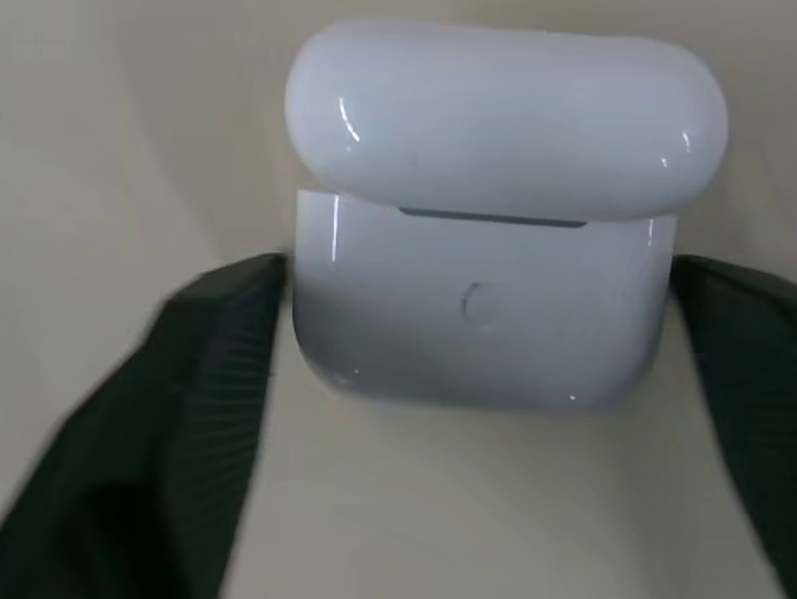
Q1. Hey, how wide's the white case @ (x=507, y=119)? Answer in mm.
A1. 50 millimetres

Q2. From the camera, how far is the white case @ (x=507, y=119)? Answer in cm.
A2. 7.3 centimetres

